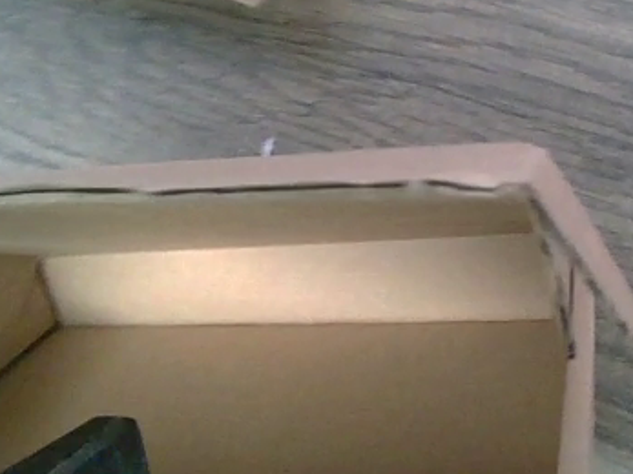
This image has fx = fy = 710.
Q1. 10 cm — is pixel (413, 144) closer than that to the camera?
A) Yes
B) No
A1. B)

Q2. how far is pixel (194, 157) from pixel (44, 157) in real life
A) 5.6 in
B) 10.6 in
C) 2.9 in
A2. C)

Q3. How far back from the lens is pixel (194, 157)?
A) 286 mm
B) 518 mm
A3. A)

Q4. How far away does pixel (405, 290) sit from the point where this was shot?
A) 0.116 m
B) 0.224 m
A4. B)

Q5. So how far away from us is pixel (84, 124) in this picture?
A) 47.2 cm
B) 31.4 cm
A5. B)

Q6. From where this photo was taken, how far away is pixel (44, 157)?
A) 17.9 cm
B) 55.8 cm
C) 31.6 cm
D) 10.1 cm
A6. C)

